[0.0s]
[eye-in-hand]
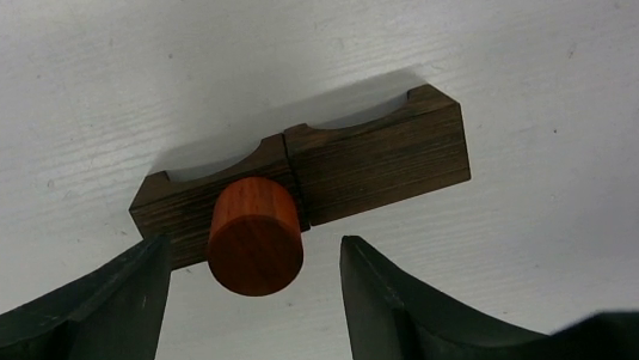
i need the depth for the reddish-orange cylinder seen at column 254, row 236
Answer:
14.0 centimeters
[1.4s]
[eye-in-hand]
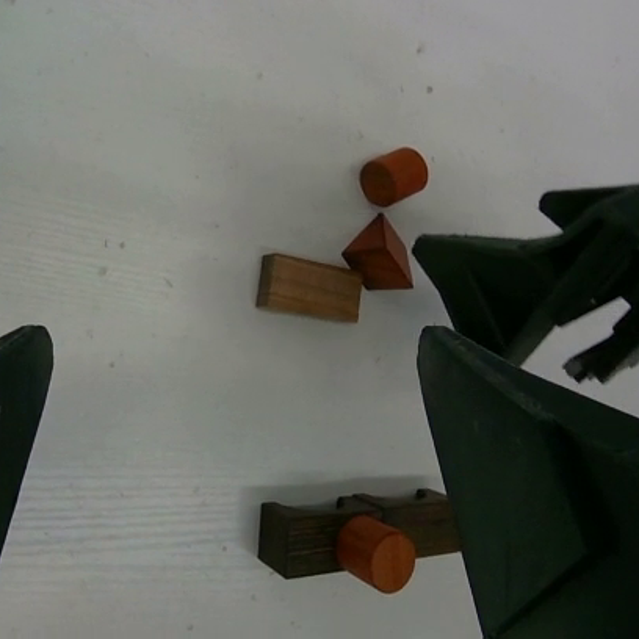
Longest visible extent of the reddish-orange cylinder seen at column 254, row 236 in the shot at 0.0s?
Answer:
4.0 centimeters
